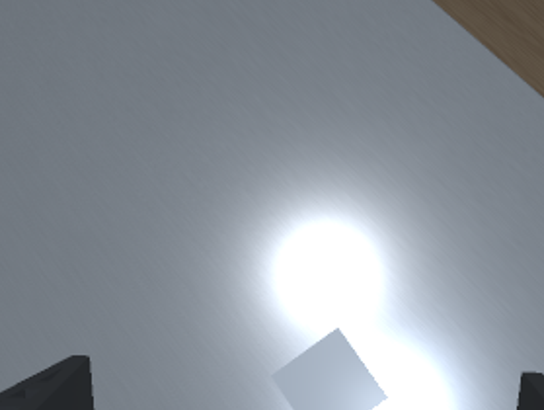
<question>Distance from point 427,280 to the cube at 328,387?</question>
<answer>Just about 87 millimeters.</answer>
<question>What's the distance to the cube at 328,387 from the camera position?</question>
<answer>The camera is 239 millimeters from the cube at 328,387.</answer>
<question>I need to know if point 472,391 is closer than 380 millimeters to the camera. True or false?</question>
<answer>True</answer>
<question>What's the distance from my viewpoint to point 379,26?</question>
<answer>That's 335 millimeters.</answer>
